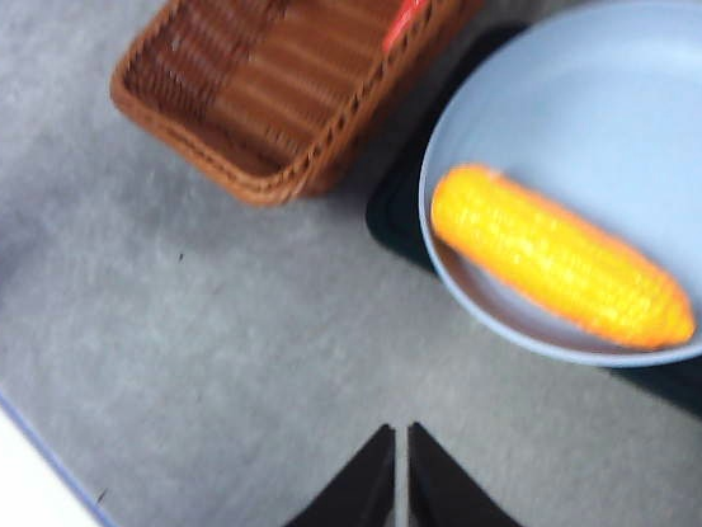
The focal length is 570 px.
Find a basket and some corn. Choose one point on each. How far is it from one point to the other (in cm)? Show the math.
Basket: pixel (265, 92), depth: about 41.0 cm
Corn: pixel (542, 250), depth: about 26.2 cm
Offset across the image: about 20.4 cm
Depth offset = 41.0 - 26.2 = 14.8 cm
Straight-line distance = sqrt(offset across the image^2 + depth offset^2) = sqrt(20.4^2 + 14.8^2) = 25.2 cm
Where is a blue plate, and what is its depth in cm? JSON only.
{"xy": [644, 113], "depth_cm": 31.3}
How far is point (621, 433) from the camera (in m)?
0.269
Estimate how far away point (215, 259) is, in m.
0.381
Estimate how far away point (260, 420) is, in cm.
33.0
